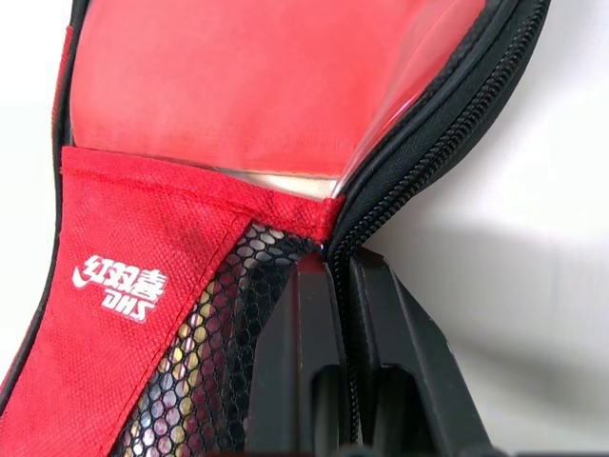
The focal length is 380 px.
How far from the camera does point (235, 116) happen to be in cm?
11.9

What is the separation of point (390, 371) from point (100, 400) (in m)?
0.099

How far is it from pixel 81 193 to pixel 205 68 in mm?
66

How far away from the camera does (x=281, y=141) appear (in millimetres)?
112

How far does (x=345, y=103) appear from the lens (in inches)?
4.15

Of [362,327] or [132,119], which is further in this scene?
[132,119]

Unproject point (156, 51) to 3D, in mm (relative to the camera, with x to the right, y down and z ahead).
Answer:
(-51, -64, 134)

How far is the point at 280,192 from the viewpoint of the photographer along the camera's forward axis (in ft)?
0.336

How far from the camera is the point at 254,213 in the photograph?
0.346ft

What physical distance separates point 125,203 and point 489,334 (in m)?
0.122

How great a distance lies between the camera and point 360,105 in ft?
0.339

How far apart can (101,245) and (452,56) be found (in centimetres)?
12.0

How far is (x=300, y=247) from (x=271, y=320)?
30 mm

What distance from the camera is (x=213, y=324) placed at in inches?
4.09

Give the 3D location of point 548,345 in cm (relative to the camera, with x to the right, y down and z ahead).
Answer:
(6.9, 3.2, 10.2)

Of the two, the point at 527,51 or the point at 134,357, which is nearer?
the point at 527,51

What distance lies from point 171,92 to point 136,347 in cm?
8.6

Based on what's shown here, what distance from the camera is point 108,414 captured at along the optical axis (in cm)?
11.2

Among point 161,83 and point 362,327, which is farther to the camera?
point 161,83

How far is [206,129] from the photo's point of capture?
123 millimetres

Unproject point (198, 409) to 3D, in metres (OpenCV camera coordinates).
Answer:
(-0.027, 0.049, 0.102)
